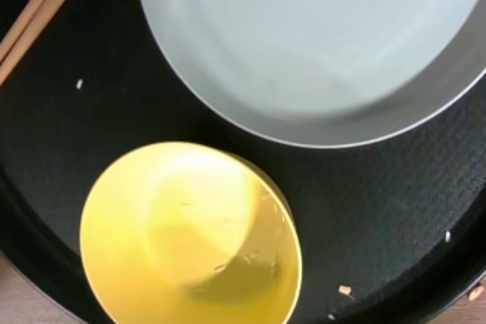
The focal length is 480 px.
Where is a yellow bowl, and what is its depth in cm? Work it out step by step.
Position in the image: (190, 253)
Edge pixels: (82, 253), (299, 253)
Size in pixels = 299 - 82 = 217 px
True size ≈ 11.9 cm
Depth = focal length · true size / size in pixels = 480 · 11.9 / 217 = 26.3 cm
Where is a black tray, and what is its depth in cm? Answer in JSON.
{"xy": [458, 177], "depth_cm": 25.1}
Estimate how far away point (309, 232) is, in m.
0.278
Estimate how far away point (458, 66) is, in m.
0.228
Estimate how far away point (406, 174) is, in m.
0.257
